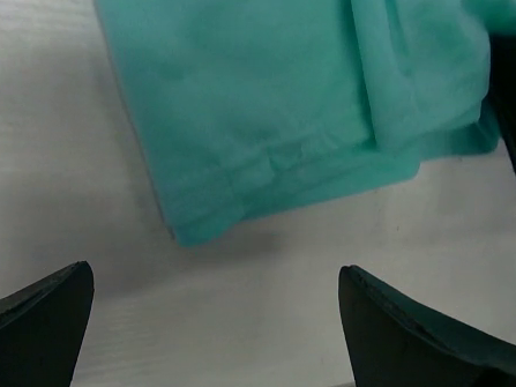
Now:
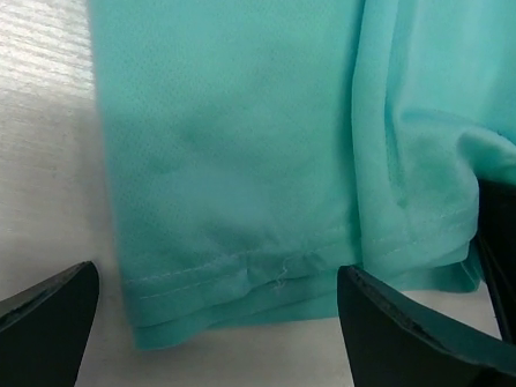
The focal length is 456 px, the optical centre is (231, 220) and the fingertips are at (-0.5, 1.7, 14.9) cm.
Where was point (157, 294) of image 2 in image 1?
[190, 193]
